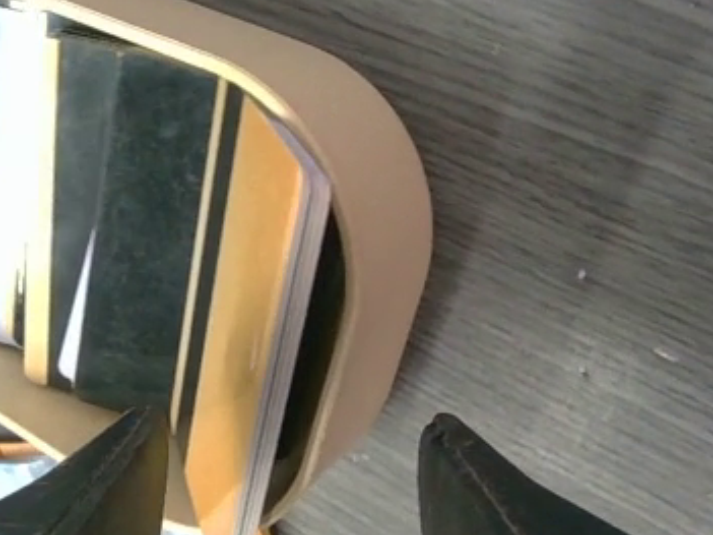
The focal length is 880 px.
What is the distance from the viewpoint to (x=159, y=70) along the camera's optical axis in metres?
0.169

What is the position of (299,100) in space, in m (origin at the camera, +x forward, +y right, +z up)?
(0.147, -0.010, 0.027)

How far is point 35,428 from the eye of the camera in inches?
7.86

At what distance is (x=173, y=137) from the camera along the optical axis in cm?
17.4

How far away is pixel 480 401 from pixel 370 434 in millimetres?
30

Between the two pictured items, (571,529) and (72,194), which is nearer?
(571,529)

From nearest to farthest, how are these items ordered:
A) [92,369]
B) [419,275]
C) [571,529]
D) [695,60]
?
1. [571,529]
2. [695,60]
3. [419,275]
4. [92,369]

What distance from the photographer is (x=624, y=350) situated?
0.568 ft

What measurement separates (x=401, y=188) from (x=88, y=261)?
0.074 meters

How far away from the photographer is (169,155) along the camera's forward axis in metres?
0.176

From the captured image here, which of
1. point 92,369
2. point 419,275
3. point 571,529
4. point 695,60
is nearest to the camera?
point 571,529

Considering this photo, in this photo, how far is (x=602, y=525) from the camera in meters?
0.094

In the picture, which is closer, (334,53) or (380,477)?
(334,53)

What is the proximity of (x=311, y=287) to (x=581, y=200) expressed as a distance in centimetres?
5.8

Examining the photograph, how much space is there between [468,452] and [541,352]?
6.7 centimetres

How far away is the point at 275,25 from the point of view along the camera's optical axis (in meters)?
0.190

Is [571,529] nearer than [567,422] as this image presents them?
Yes

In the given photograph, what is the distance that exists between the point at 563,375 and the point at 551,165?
0.140 ft

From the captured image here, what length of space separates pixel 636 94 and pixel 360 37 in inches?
2.20

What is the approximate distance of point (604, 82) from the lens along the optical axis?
0.162 m

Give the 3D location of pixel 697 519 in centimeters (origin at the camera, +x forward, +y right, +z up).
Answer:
(17.5, 6.7, -5.0)

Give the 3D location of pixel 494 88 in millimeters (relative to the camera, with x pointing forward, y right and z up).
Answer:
(172, 26, 34)

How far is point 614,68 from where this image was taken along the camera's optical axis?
161 millimetres
